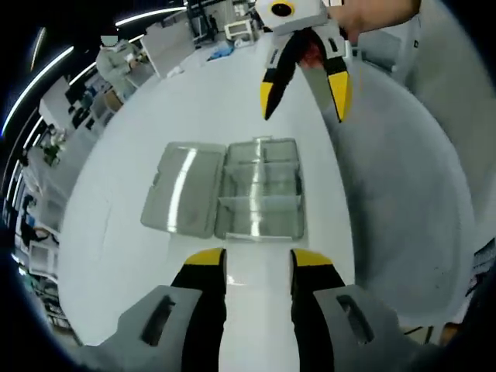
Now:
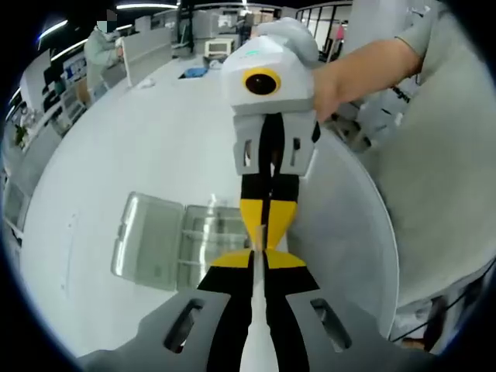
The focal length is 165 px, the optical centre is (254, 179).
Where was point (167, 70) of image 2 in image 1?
[193, 58]
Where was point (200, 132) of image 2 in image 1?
[237, 93]
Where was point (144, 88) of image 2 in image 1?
[174, 76]
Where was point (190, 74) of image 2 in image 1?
[217, 55]
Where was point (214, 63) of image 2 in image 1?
[238, 42]
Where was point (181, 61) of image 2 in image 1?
[205, 49]
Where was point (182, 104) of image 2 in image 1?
[215, 77]
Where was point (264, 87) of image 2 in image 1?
moved
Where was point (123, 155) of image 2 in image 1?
[161, 127]
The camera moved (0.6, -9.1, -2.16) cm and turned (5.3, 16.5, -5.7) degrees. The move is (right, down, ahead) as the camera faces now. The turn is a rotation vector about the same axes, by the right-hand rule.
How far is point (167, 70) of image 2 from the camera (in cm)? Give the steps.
In image 1: (193, 58)
Lens distortion: too large to triangulate
Depth by eye ≈ 89.2 cm
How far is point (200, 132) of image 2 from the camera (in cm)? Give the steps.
In image 1: (237, 93)
Lens distortion: too large to triangulate
Depth by eye ≈ 47.9 cm
